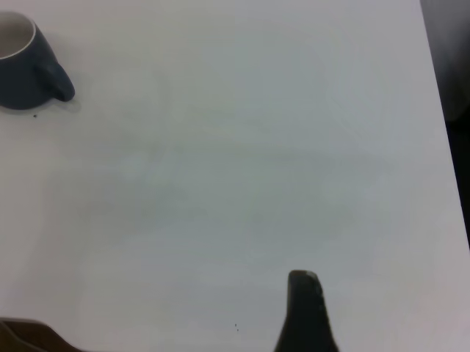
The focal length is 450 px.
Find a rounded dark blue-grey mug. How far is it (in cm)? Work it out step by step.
Location: (33, 78)
Opposite edges: (37, 26), (37, 105)
Size in the image = 105 - 26 = 79 px
True size ≈ 9.5 cm
Depth = focal length * true size / size in the image = 450 * 9.5 / 79 = 54.1 cm
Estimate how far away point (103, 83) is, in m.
0.576
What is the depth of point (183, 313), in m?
0.446
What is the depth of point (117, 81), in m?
0.578
